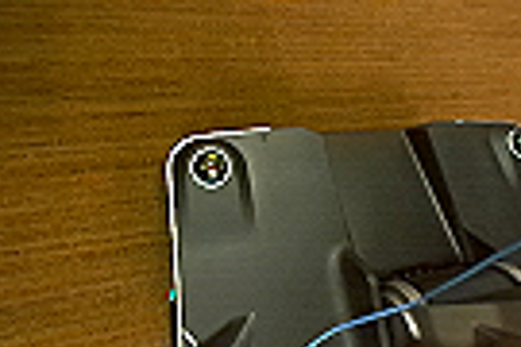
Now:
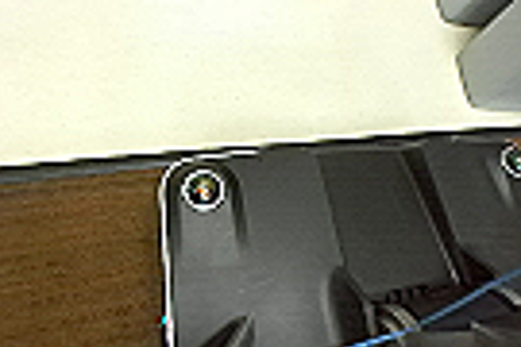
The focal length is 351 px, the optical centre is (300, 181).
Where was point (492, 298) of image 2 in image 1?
[495, 275]
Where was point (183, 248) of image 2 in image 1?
[190, 224]
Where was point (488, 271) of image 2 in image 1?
[492, 250]
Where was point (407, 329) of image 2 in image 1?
[411, 302]
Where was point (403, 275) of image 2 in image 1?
[407, 253]
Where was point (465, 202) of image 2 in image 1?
[469, 182]
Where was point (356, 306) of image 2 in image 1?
[362, 281]
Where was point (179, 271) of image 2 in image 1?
[186, 244]
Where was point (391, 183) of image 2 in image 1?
[396, 163]
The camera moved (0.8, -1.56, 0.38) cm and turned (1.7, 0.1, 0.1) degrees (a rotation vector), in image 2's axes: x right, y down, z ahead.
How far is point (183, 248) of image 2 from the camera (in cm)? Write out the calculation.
Same point in image 1: (190, 224)
Lens distortion: small
With the camera's turn undone = (190, 224) rotated by (-1.7, -0.1, -0.1) degrees = (189, 235)
Shift in y = 235 - 248 = -13 px
Pixels from centre = 235 - 181 = 54 px
Depth = (focal length * move down - pixels from centre * move ahead) / shift = (351 * (-1.56) - 54 * 0.38) / (-13) = (-547.56 - 20.52) / (-13) = -568.08 / (-13) = 43.7 cm
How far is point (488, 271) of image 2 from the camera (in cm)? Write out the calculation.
Same point in image 1: (492, 250)
Lens distortion: small
With the camera's turn undone = (492, 250) rotated by (-1.7, -0.1, -0.1) degrees = (493, 260)
Shift in y = 260 - 271 = -11 px
Pixels from centre = 260 - 181 = 79 px
Depth = (focal length * move down - pixels from centre * move ahead) / shift = (351 * (-1.56) - 79 * 0.38) / (-11) = (-547.56 - 30.02) / (-11) = -577.58 / (-11) = 52.5 cm
